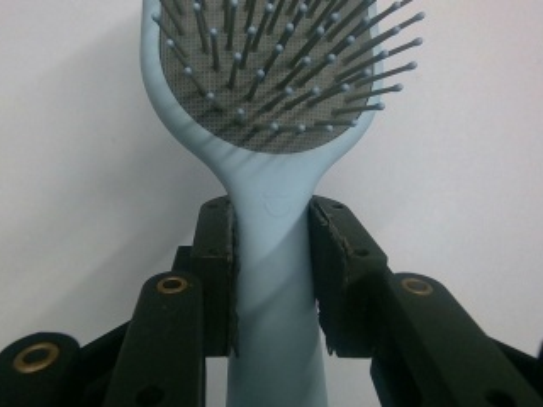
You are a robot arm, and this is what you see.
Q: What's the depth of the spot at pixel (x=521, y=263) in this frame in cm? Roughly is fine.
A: It's roughly 19 cm from the lens.
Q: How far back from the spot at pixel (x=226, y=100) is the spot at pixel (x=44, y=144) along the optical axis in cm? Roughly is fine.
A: by 9 cm
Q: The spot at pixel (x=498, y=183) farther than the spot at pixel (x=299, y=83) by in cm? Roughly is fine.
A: by 11 cm
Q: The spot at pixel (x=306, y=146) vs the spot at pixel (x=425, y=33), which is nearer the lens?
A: The spot at pixel (x=306, y=146), it seems.
